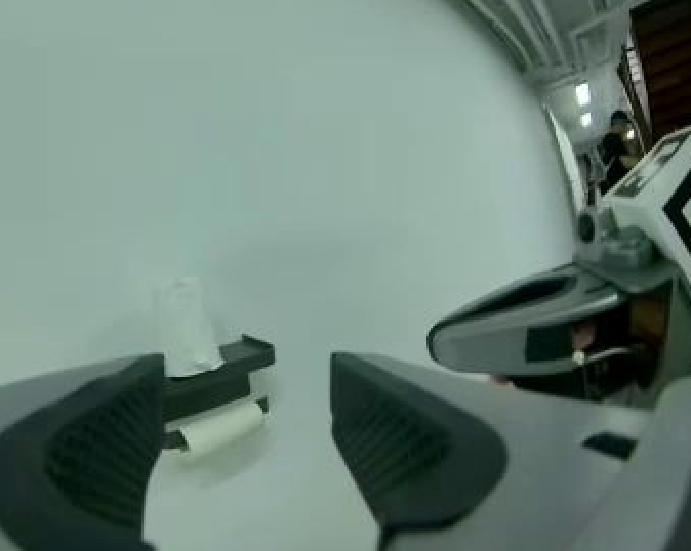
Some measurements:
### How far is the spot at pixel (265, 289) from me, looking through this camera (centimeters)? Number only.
47.4

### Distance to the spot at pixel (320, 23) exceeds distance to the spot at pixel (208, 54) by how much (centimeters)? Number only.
22.5

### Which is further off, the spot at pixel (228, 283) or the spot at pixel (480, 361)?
spot at pixel (228, 283)

